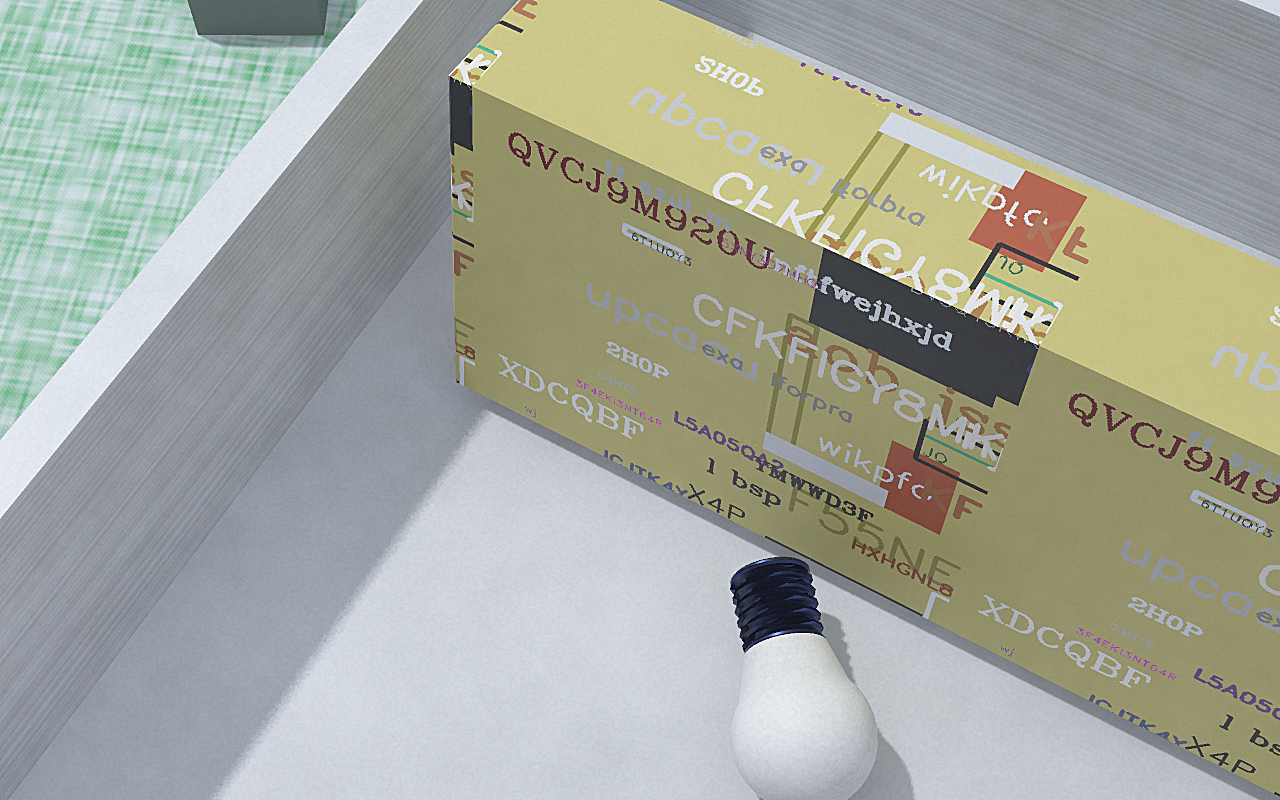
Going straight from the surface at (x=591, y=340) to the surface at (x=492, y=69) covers 62 mm.
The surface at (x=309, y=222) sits 401 mm from the camera.
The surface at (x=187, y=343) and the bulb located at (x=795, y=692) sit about 133 mm from each other.
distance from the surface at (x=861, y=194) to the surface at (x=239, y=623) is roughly 160 mm
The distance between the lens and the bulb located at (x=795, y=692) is 375 mm.
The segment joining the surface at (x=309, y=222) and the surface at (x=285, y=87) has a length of 98 mm.
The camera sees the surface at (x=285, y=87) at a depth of 487 mm.
